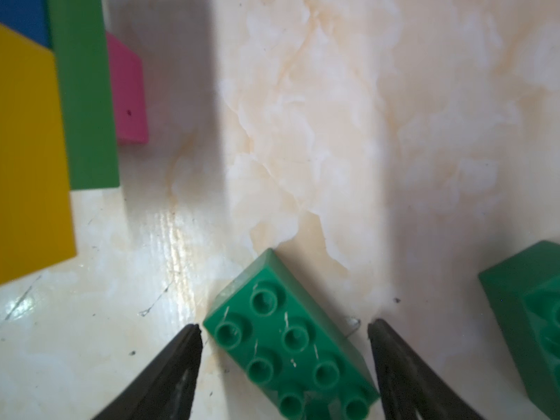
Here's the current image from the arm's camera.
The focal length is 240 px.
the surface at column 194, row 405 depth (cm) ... 11
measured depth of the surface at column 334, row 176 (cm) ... 10
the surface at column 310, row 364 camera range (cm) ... 9
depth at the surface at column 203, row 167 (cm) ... 10
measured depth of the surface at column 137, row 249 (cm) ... 10
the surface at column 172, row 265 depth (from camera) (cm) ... 10
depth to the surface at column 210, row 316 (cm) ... 9
